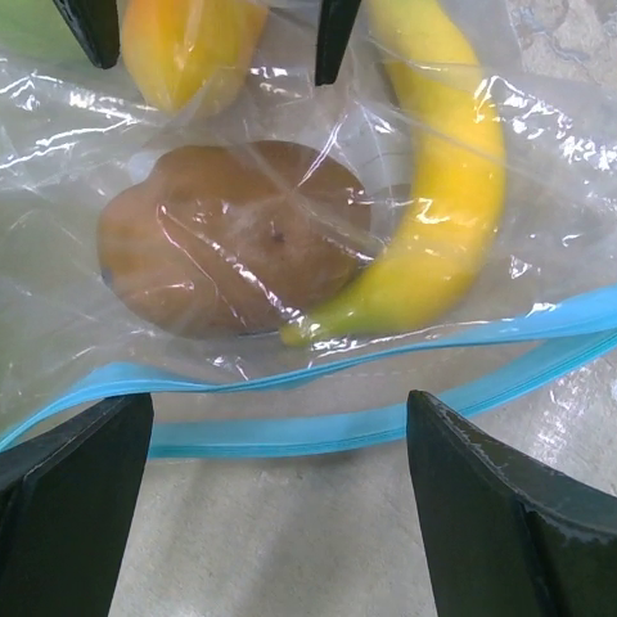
Input: Cutting a strip off one side of this photo to lose the yellow banana near x=415, y=279 but keep the brown kiwi near x=226, y=250, which side should I cut, left or right?
A) right
B) left
Output: A
Input: Viewing this image upside down (turned, not mirrored), which side of the yellow banana near x=415, y=279 is the brown kiwi near x=226, y=250 on, right or left?
A) right
B) left
Output: A
